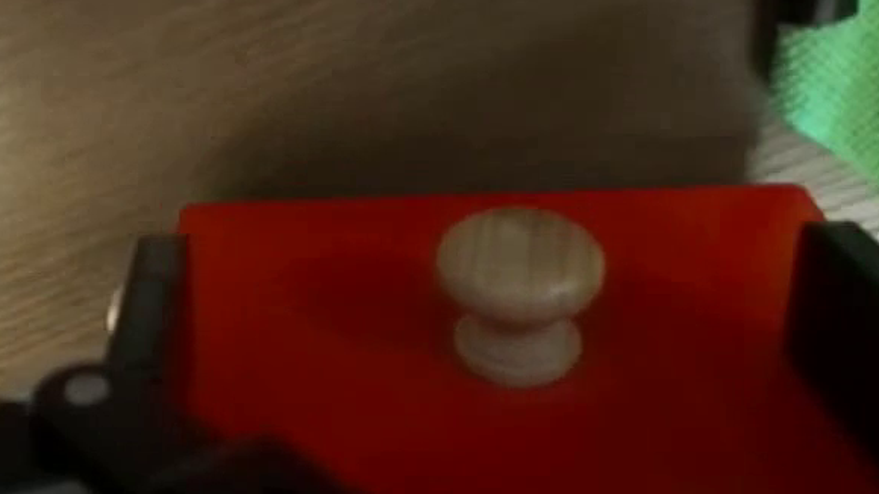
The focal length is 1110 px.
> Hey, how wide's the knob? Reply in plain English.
The knob is roughly 21 mm across.
